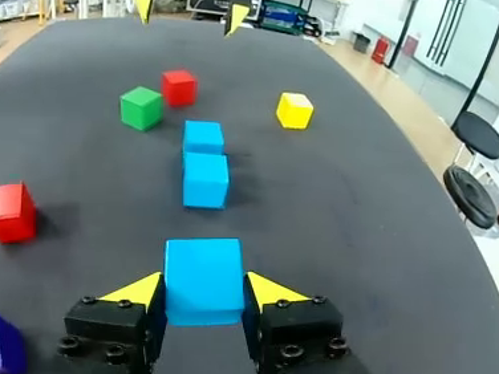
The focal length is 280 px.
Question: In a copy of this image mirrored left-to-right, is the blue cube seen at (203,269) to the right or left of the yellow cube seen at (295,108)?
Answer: right

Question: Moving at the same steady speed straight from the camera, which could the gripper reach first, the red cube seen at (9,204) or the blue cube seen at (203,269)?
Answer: the blue cube

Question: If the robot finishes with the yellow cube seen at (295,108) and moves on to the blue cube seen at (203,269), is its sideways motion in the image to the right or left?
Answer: left

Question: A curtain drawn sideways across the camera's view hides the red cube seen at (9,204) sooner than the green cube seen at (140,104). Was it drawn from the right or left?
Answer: left

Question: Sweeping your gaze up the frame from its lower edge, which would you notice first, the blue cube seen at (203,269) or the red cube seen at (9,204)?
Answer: the blue cube

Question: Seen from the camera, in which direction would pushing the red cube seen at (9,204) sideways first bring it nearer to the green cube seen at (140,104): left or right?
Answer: right

